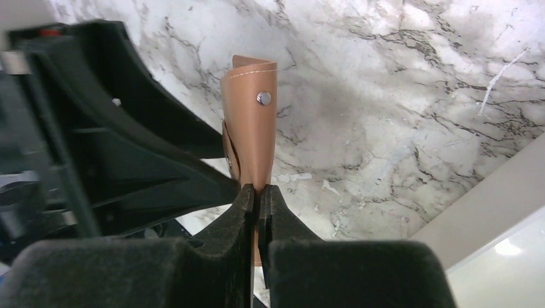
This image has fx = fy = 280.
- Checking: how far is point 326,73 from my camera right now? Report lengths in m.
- 0.226 metres
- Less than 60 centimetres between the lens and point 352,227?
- yes
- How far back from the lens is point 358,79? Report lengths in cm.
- 21.5 centimetres
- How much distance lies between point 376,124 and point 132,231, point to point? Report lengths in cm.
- 18.3 centimetres
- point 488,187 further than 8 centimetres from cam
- yes
